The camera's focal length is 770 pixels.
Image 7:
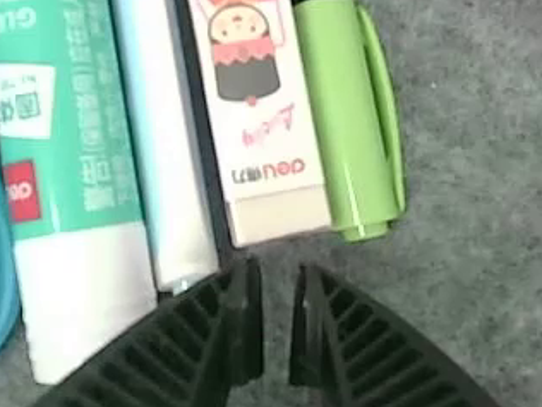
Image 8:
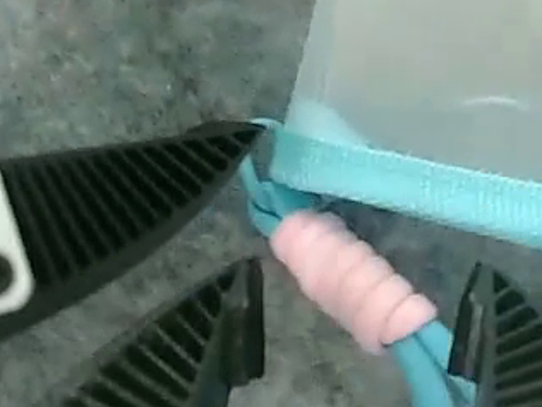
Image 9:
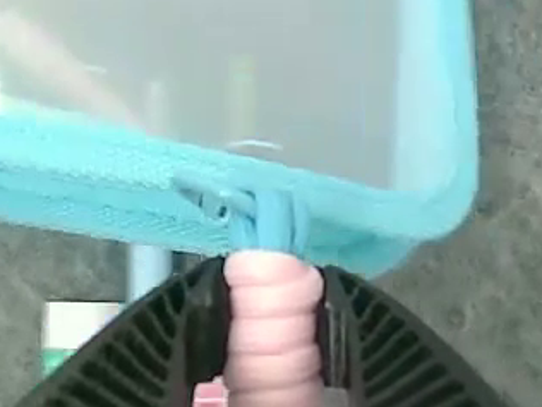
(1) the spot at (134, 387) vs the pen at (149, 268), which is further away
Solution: The pen at (149, 268)
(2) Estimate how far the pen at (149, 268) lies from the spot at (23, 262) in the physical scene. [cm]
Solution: About 3.6 cm
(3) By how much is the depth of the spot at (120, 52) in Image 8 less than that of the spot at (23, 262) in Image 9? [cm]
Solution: 4.6 cm
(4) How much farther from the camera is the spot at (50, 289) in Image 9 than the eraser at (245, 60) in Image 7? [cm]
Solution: 9.9 cm
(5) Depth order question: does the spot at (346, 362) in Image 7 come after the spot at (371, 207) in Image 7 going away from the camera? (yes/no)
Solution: No
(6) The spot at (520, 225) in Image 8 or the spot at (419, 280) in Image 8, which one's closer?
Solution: The spot at (520, 225) in Image 8
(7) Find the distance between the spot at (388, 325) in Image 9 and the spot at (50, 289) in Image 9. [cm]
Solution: About 13.0 cm
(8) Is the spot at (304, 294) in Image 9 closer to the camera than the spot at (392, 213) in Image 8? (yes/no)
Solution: Yes
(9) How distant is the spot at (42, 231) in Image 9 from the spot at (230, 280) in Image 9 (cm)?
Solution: About 10.4 cm
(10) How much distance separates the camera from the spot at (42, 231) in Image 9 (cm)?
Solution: About 22.1 cm
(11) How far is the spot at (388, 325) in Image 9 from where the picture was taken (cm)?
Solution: About 11.6 cm
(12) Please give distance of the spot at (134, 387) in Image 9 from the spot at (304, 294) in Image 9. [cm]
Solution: About 4.0 cm
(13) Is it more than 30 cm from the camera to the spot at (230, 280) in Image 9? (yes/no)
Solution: No
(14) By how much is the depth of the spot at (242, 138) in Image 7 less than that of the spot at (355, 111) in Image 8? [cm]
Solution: 5.0 cm
